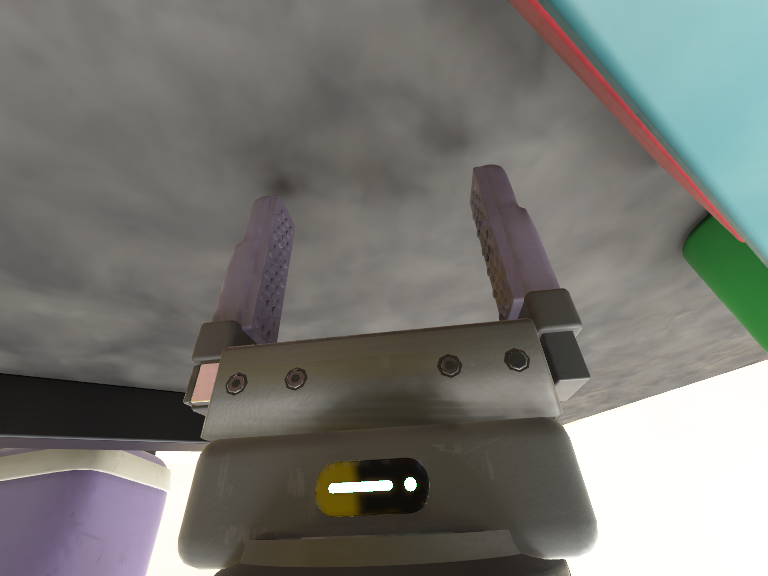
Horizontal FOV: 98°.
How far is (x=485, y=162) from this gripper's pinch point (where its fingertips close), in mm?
50

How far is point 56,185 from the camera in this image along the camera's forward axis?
0.410 feet

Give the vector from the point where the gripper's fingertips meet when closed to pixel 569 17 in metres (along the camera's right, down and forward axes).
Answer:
(0.026, 0.000, -0.084)

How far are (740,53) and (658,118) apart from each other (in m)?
0.011

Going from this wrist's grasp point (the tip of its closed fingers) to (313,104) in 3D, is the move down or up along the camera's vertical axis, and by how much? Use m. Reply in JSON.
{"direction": "up", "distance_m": 0.028}

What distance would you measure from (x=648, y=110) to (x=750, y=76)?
14 mm

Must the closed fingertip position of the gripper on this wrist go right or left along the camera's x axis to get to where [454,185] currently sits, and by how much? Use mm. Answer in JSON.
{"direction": "right", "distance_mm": 33}

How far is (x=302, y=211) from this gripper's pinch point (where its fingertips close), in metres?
0.040

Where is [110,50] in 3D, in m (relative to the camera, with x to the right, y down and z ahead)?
(-0.077, -0.067, 0.095)

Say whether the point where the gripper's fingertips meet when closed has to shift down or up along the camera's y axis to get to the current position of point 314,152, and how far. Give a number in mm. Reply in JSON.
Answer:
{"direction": "up", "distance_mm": 18}

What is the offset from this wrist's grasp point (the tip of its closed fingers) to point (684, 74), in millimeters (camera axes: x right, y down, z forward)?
(46, 3, -77)

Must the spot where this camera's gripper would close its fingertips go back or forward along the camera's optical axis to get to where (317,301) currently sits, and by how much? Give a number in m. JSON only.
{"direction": "forward", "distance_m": 0.078}

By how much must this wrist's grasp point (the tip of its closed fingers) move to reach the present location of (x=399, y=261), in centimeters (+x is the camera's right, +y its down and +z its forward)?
(1.1, 1.9, 5.7)

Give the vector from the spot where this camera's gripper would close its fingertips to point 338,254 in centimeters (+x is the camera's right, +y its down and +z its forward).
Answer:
(-2.1, 1.6, 4.7)

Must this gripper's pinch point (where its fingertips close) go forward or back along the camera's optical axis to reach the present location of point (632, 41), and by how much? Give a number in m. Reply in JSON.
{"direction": "back", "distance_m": 0.082}

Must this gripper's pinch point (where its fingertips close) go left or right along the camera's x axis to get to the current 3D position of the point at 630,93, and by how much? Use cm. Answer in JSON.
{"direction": "right", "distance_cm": 4.0}

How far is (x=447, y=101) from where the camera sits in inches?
4.63

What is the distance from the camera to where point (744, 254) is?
6.42 inches

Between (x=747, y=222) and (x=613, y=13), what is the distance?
0.069 m

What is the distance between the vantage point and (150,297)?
7.17 inches
